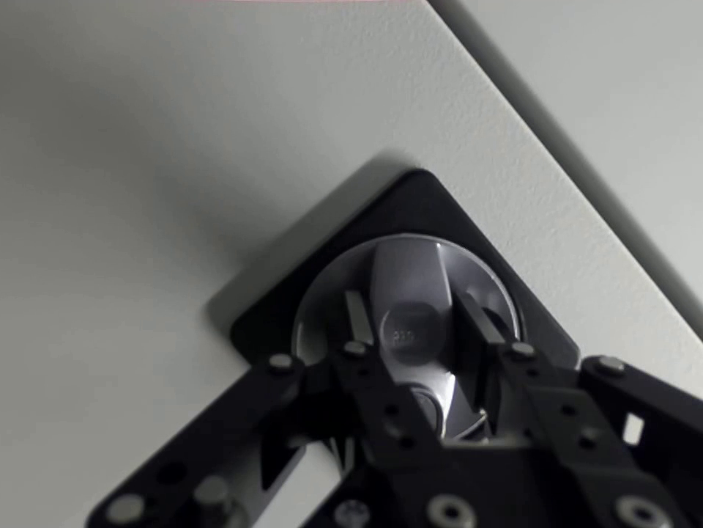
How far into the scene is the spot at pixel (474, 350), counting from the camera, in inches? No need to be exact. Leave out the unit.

6

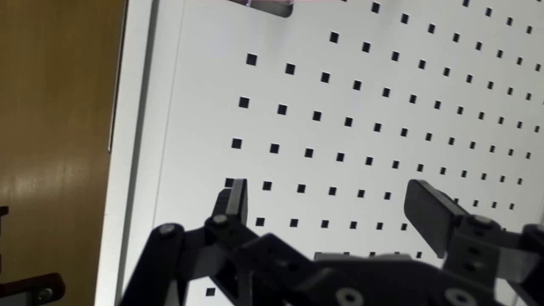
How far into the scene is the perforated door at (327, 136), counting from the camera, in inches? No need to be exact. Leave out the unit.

12

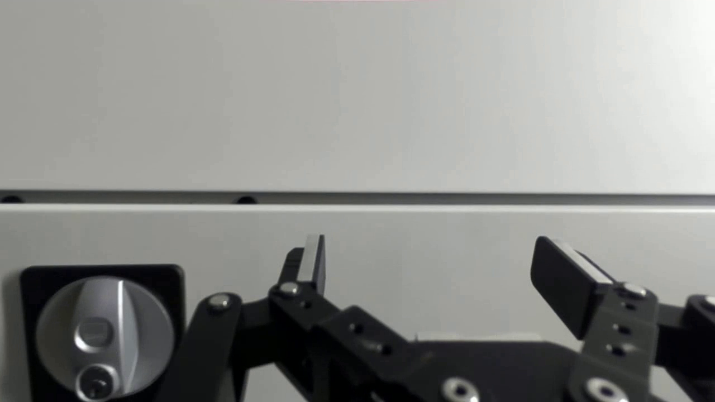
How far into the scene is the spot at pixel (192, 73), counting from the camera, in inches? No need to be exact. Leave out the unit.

9

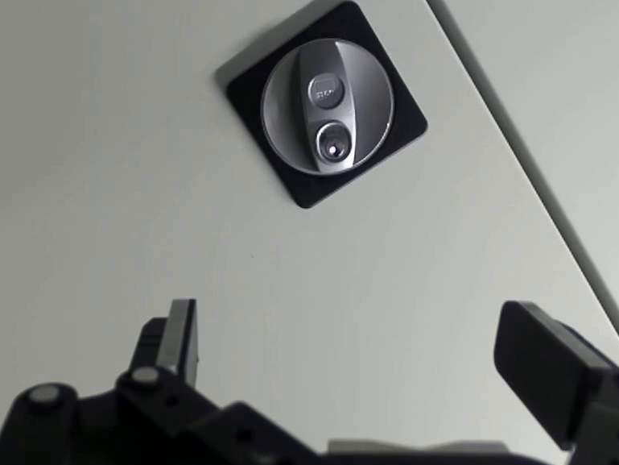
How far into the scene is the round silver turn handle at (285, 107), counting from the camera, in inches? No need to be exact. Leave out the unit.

12

